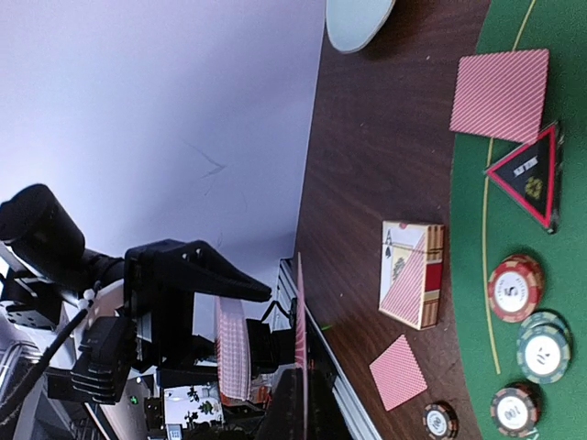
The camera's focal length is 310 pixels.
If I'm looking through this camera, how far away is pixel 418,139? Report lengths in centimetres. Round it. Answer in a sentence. I'd estimate 27 cm.
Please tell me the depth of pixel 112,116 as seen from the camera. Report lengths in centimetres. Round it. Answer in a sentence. Pixel 112,116 sits about 47 cm away.
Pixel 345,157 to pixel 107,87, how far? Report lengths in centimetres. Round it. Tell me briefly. ~42 cm
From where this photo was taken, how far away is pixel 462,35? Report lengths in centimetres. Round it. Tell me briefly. Somewhere near 20 cm.
